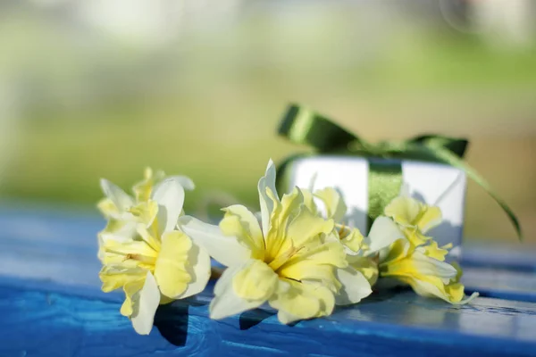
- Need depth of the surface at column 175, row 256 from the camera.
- 335 millimetres.
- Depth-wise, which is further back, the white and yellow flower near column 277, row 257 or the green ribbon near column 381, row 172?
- The green ribbon.
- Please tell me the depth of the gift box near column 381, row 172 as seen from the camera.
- 404 millimetres.
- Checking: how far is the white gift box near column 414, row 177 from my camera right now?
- 403 millimetres.
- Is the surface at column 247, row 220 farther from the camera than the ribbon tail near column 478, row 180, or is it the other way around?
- The ribbon tail near column 478, row 180.
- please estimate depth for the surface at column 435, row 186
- 400 millimetres.
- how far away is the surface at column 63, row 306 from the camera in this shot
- 382 millimetres.
